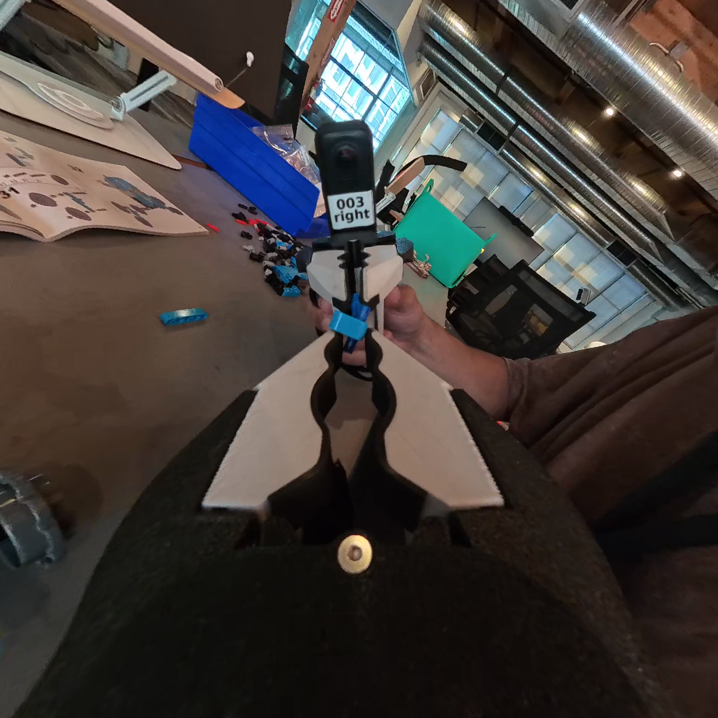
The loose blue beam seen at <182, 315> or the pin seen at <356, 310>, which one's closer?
the pin
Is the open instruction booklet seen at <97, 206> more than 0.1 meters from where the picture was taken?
yes
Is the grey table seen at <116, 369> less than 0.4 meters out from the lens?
yes
